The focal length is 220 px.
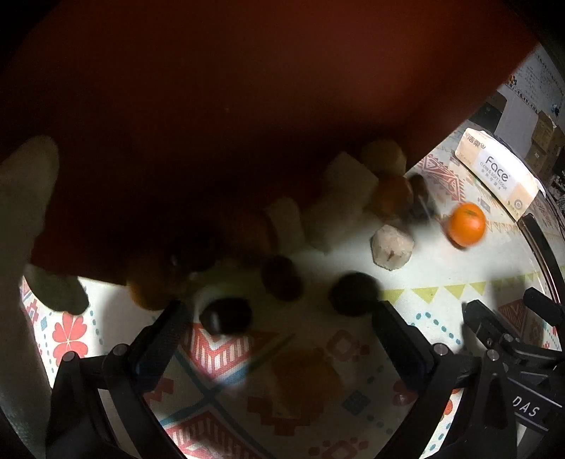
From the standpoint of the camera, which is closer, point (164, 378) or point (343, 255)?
point (164, 378)

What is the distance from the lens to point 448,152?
0.24 meters

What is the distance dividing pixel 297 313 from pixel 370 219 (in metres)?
0.09

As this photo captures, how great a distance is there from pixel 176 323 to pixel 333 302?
0.280ft

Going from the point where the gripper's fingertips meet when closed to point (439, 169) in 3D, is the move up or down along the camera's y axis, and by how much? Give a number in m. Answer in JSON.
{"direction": "up", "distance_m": 0.121}

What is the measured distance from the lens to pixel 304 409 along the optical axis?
0.08 meters

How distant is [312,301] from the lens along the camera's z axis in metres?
0.12

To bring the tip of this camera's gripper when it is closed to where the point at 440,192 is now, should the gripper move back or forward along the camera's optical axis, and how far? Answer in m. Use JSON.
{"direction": "forward", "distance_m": 0.049}

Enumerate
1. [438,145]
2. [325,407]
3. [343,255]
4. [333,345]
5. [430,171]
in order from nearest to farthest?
[325,407]
[333,345]
[343,255]
[430,171]
[438,145]

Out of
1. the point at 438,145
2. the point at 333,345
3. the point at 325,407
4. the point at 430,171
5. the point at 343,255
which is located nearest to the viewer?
the point at 325,407

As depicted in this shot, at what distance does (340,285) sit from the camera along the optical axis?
12.4cm

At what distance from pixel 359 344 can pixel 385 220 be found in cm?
9.6

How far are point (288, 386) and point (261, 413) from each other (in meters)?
0.02

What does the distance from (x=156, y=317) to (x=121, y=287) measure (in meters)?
0.04

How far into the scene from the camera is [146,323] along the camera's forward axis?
10.7 centimetres

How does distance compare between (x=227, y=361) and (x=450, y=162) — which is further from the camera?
(x=450, y=162)

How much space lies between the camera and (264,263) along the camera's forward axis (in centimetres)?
13.2

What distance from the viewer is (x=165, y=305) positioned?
0.10 metres

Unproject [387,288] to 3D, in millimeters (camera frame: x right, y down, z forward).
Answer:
(67, 31, 122)

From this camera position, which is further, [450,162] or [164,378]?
[450,162]

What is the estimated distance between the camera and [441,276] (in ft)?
0.41

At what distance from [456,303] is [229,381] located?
0.506ft

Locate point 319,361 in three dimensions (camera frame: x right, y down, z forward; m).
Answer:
(0.020, 0.063, 0.099)

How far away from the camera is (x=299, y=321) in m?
0.11

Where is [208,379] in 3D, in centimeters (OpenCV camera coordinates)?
(-3.8, 7.3, 9.1)

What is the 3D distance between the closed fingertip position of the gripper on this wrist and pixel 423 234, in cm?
12.2

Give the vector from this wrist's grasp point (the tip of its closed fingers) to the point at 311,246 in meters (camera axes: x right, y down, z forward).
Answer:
(0.020, -0.030, 0.008)
